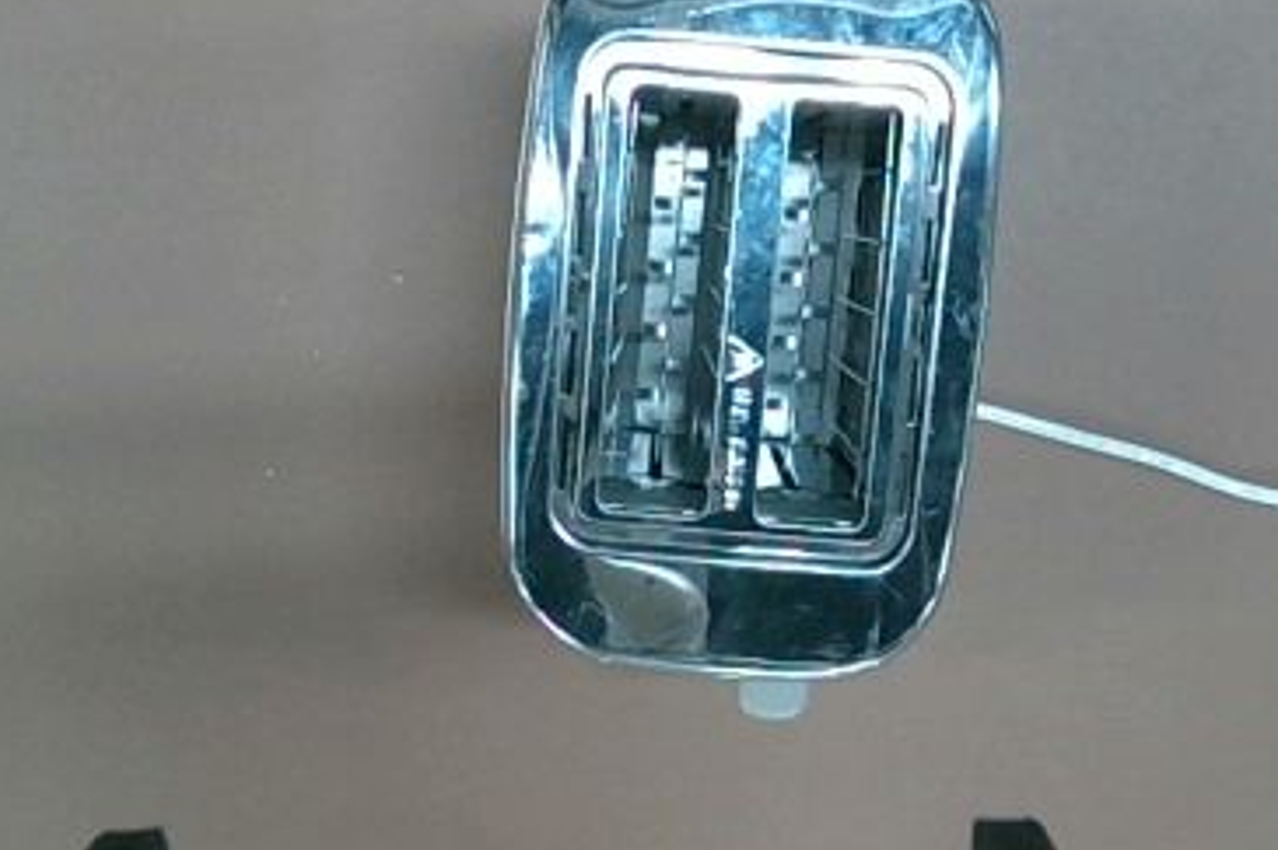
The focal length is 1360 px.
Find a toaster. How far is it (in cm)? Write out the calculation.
Position in the image: (751, 334)
Edges: (508, 275), (986, 317)
Size in pixels = √((986 - 508)² + (317 - 275)²) = 480 px
True size ≈ 15.8 cm
Distance from the camera = focal length · true size / size in pixels = 1360 · 15.8 / 480 = 44.8 cm
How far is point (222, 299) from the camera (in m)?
0.621
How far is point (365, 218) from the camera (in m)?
0.617
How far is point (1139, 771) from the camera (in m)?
0.649
